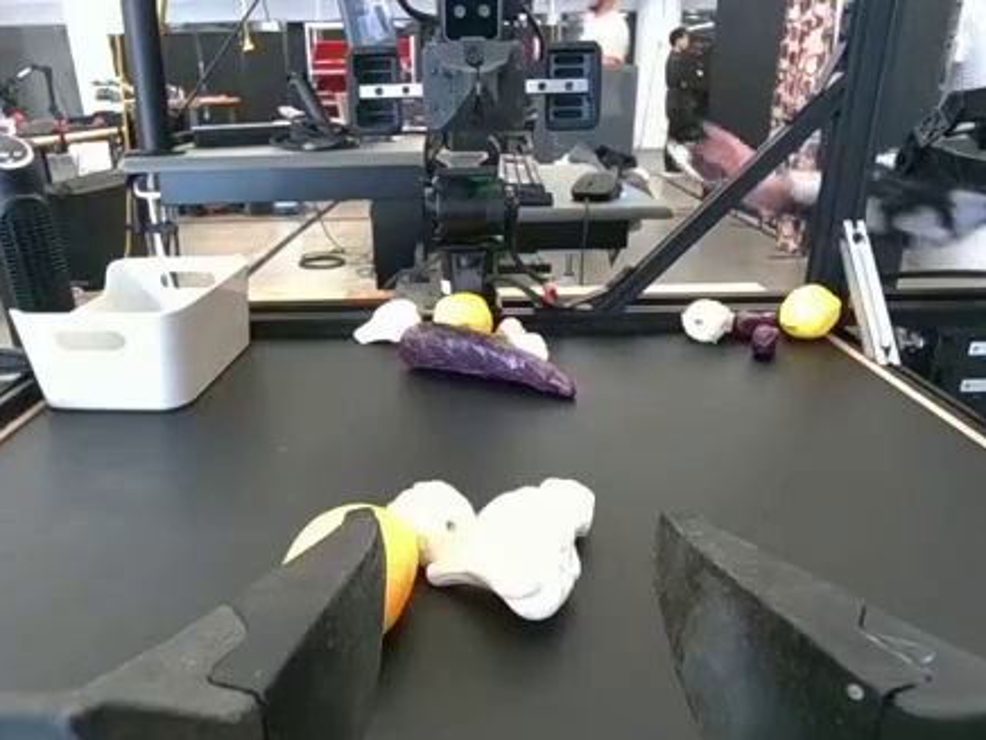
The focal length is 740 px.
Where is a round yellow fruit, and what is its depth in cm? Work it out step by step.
Pixel: (808, 315)
Edge pixels: (781, 312), (840, 312)
Size in pixels = 840 − 781 = 59 px
Actual size ≈ 5.3 cm
Distance = focal length × actual size ÷ size in pixels = 740 × 5.3 ÷ 59 = 66.5 cm
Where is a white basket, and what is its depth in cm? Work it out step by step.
Pixel: (125, 354)
Edge pixels: (22, 338), (248, 332)
Size in pixels = √((248 − 22)² + (338 − 332)²) = 226 px
Actual size ≈ 19.5 cm
Distance = focal length × actual size ÷ size in pixels = 740 × 19.5 ÷ 226 = 63.8 cm
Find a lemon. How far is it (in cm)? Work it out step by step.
Pixel: (462, 308)
Edge pixels: (437, 304), (492, 316)
Size in pixels = √((492 − 437)² + (316 − 304)²) = 56 px
Actual size ≈ 5.4 cm
Distance = focal length × actual size ÷ size in pixels = 740 × 5.4 ÷ 56 = 71.4 cm
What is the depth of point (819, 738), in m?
0.06
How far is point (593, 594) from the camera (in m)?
0.37
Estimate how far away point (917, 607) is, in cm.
35.1
